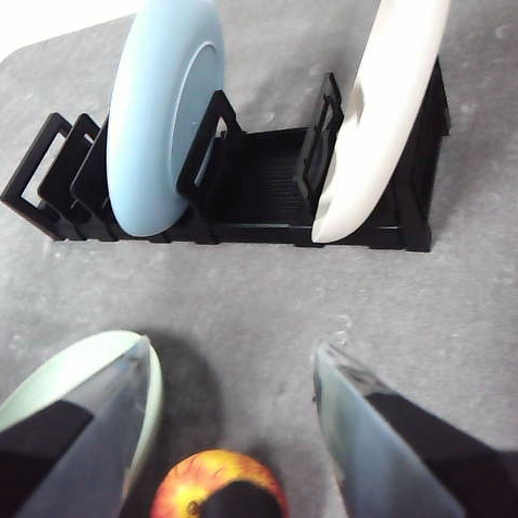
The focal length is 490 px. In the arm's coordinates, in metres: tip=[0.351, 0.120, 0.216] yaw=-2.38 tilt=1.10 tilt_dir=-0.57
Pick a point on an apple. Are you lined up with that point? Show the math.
Apple: at (219, 488)
Going straight down, the gripper lands at: (377, 512)
Offset right in the image ≈ -0.070 m
Offset up in the image ≈ 0.005 m
Image right, in the arm's axes = (cos(yaw), sin(yaw)) = (cos(-2.38), sin(-2.38)) = (-0.724, -0.690)
Image up, in the arm's axes = (-sin(yaw), cos(yaw)) = (0.690, -0.724)
Move = offset right * image right + offset up * image up = -0.070 * (-0.724, -0.690) + 0.005 * (0.690, -0.724) = (0.054, 0.045) m
Goal = tip + move = (0.351, 0.120) + (0.054, 0.045) = (0.405, 0.165) m
Distance to move = sqrt(0.054^2 + 0.045^2) = 0.070 m
Lined up (within 0.02 m)? 0.070 >= 0.02, so no
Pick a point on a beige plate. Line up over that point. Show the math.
Beige plate: at (377, 121)
Going straight down, the gripper lands at: (377, 512)
Offset right in the image ≈ 0.053 m
Offset up in the image ≈ 0.131 m
Image right, in the arm's axes = (cos(yaw), sin(yaw)) = (cos(-2.38), sin(-2.38)) = (-0.724, -0.690)
Image up, in the arm's axes = (-sin(yaw), cos(yaw)) = (0.690, -0.724)
Move = offset right * image right + offset up * image up = 0.053 * (-0.724, -0.690) + 0.131 * (0.690, -0.724) = (0.052, -0.131) m
Goal = tip + move = (0.351, 0.120) + (0.052, -0.131) = (0.403, -0.011) m
Distance to move = sqrt(0.052^2 + (-0.131)^2) = 0.141 m
Lined up before moving (within 0.02 m)? 0.141 >= 0.02, so no
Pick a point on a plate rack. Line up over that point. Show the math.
Plate rack: at (251, 190)
Going straight down, the gripper lands at: (377, 512)
Offset right in the image ≈ -0.061 m
Offset up in the image ≈ 0.265 m
Image right, in the arm's axes = (cos(yaw), sin(yaw)) = (cos(-2.38), sin(-2.38)) = (-0.724, -0.690)
Image up, in the arm's axes = (-sin(yaw), cos(yaw)) = (0.690, -0.724)
Move = offset right * image right + offset up * image up = -0.061 * (-0.724, -0.690) + 0.265 * (0.690, -0.724) = (0.227, -0.150) m
Goal = tip + move = (0.351, 0.120) + (0.227, -0.150) = (0.578, -0.030) m
Distance to move = sqrt(0.227^2 + (-0.150)^2) = 0.272 m
Lined up before moving (within 0.02 m)? 0.272 >= 0.02, so no
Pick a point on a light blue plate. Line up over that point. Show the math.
Light blue plate: at (164, 121)
Going straight down, the gripper lands at: (377, 512)
Offset right in the image ≈ -0.072 m
Offset up in the image ≈ 0.210 m
Image right, in the arm's axes = (cos(yaw), sin(yaw)) = (cos(-2.38), sin(-2.38)) = (-0.724, -0.690)
Image up, in the arm's axes = (-sin(yaw), cos(yaw)) = (0.690, -0.724)
Move = offset right * image right + offset up * image up = -0.072 * (-0.724, -0.690) + 0.210 * (0.690, -0.724) = (0.197, -0.102) m
Goal = tip + move = (0.351, 0.120) + (0.197, -0.102) = (0.548, 0.018) m
Distance to move = sqrt(0.197^2 + (-0.102)^2) = 0.222 m
Lined up before moving (within 0.02 m)? 0.222 >= 0.02, so no
